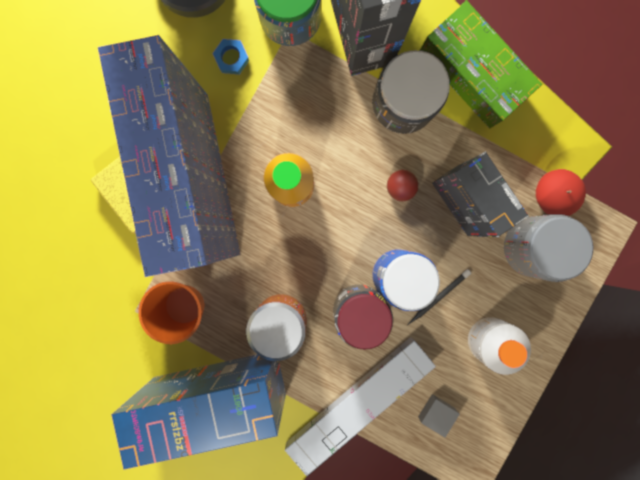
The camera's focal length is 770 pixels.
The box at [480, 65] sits 90.7 centimetres from the camera.
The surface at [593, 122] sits 179.0 centimetres from the camera.
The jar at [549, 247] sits 86.2 centimetres from the camera.
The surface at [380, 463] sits 179.7 centimetres from the camera.
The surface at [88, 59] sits 98.1 centimetres from the camera.
